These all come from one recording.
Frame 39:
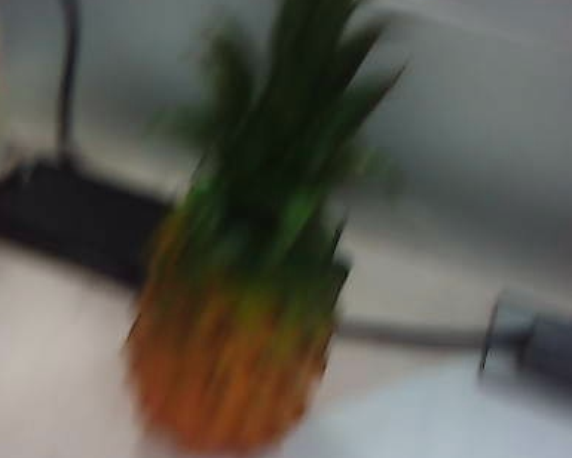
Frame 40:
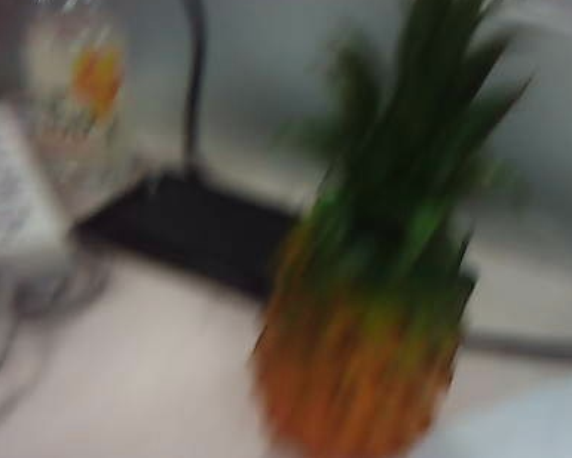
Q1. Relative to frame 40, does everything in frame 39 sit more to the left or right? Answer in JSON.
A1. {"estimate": "left"}

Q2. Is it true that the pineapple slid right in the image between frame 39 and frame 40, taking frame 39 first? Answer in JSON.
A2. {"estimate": "yes"}

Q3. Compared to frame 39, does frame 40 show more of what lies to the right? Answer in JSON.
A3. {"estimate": "no"}

